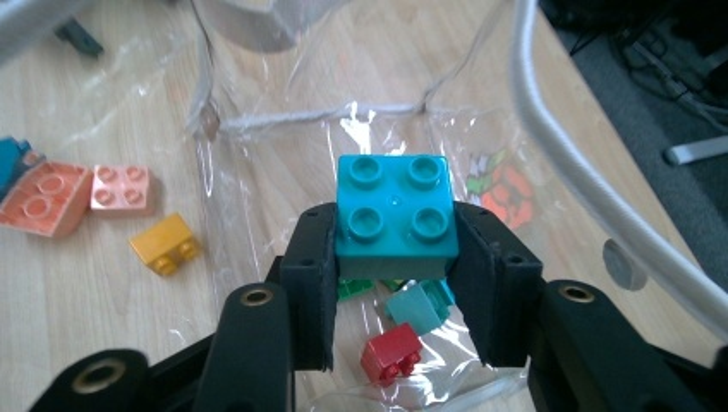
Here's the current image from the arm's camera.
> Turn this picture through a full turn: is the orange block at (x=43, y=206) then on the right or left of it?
Left.
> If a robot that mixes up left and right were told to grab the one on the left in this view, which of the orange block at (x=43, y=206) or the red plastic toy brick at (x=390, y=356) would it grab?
The red plastic toy brick.
